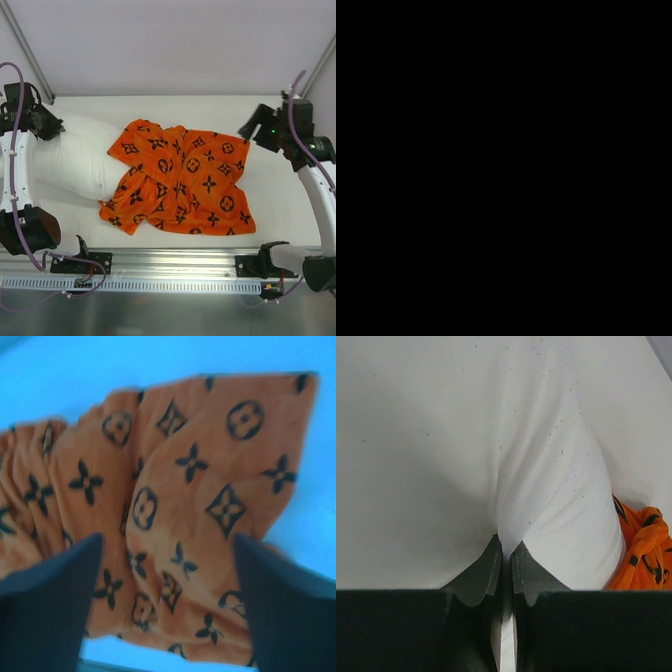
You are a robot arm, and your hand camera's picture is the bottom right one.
* **camera range to point 635,448:** 51cm
* **point 573,352 observed depth:** 41cm
* **measured depth of point 655,349:** 49cm
* **lens-to-point 669,440 distance:** 54cm
* **point 619,350 depth from viewpoint:** 45cm
* **point 637,402 camera range:** 48cm
